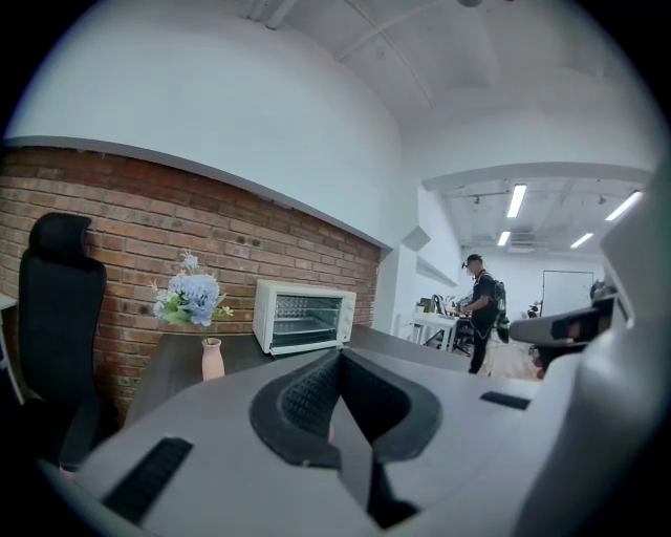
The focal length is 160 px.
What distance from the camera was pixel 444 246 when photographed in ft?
9.04

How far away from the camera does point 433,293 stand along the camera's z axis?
284.5 cm

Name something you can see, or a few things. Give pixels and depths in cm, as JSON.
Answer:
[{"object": "oven", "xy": [305, 319], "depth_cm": 88.5}]

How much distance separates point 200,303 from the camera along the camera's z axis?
0.765 ft

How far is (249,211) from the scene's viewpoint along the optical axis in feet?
2.22

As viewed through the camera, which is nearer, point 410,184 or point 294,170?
point 294,170

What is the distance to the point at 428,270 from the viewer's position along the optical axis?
8.168 ft

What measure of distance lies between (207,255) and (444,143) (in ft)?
6.88

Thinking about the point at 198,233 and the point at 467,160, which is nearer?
the point at 198,233

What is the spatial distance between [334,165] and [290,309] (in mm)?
882

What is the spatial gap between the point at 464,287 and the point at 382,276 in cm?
471.2

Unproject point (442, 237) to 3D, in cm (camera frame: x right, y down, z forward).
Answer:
(203.6, -65.1, 270.2)

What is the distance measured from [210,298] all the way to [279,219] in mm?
630

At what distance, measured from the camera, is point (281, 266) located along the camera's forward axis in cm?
81.3

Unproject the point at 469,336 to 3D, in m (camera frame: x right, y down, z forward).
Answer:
(2.492, 1.234, 2.366)

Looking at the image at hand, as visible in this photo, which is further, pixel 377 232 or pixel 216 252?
pixel 377 232

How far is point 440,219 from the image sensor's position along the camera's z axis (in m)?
2.61

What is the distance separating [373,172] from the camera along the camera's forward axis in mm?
1114
